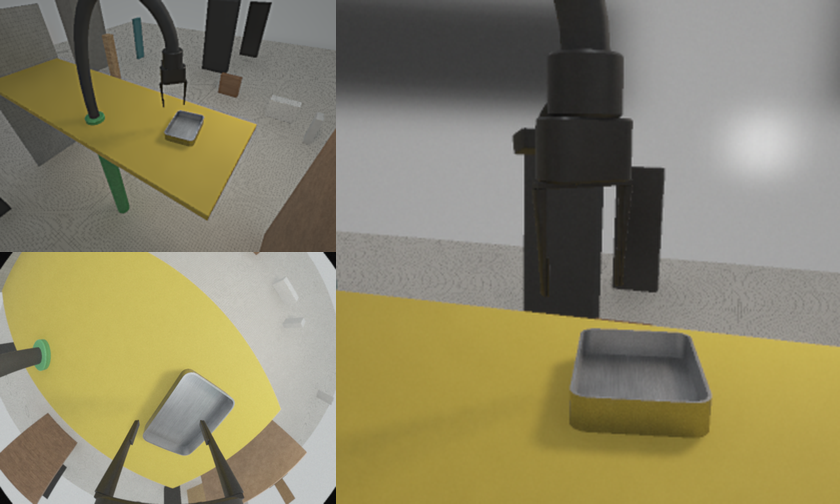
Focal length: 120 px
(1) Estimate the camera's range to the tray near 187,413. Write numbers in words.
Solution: Twenty-six centimetres.
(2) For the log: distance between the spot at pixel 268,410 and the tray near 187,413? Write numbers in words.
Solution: Twenty-five centimetres.
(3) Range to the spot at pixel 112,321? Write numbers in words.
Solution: Twenty-one centimetres.
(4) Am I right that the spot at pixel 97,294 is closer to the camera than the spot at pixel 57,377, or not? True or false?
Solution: True.
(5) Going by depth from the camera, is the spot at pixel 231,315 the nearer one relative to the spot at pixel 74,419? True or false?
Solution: False.
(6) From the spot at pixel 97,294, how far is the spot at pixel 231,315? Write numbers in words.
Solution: One hundred thirteen centimetres.
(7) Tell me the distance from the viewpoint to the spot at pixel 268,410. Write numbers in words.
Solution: Twenty-seven centimetres.
